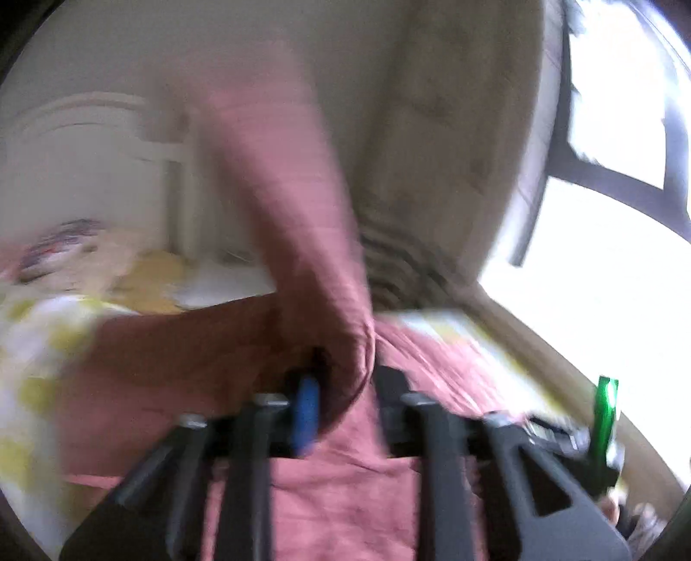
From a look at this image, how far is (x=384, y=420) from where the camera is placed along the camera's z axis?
6.4cm

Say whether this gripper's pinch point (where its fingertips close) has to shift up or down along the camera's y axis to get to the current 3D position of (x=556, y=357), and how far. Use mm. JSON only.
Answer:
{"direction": "down", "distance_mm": 112}

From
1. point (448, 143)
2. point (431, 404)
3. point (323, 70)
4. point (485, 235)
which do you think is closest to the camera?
point (431, 404)

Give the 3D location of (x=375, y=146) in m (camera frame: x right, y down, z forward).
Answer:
(0.128, -0.590, 1.013)

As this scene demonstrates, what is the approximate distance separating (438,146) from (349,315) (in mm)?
823

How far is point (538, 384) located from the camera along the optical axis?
0.401 meters

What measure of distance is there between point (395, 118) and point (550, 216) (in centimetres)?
68.9

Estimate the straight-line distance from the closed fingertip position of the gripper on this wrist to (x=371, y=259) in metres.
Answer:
0.800

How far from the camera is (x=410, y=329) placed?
505 millimetres

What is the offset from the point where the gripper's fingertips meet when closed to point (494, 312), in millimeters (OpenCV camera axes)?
(359, 29, 436)

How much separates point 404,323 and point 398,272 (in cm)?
38.4

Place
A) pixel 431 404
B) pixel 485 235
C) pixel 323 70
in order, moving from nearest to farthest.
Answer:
pixel 431 404 → pixel 485 235 → pixel 323 70

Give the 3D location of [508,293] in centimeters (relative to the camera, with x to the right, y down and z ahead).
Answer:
(45.2, 2.2, 63.5)

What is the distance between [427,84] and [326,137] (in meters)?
0.448

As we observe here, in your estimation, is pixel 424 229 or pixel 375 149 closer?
pixel 424 229

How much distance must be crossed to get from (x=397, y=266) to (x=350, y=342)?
82.4 centimetres

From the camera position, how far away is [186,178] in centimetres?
79.2

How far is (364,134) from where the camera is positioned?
0.976m

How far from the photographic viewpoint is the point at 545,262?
0.809 meters

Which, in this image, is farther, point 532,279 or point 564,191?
point 532,279

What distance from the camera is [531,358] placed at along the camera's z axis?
45.9cm

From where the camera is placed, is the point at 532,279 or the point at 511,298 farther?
the point at 532,279

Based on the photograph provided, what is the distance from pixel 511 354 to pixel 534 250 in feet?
1.949

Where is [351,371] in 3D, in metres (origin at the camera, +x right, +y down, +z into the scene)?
(0.002, 0.028, 0.083)

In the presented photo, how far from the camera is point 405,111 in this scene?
0.768m

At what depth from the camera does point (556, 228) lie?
0.750m

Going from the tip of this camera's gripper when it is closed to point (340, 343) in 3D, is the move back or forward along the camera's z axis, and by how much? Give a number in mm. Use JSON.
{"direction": "back", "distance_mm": 47}
